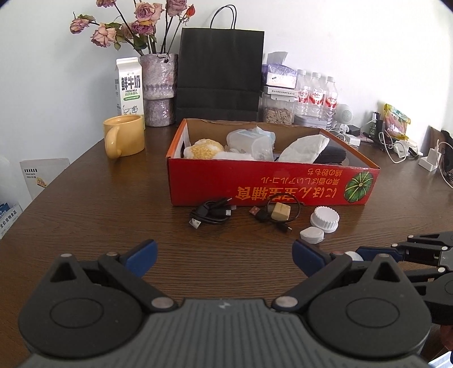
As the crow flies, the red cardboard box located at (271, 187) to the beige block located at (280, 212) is 3.6 centimeters.
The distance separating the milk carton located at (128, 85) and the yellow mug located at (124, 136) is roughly 22.8 centimeters.
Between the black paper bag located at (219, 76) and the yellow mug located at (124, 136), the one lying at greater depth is the black paper bag.
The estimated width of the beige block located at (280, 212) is 2.3 centimeters.
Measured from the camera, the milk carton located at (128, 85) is 51.1 centimeters away.
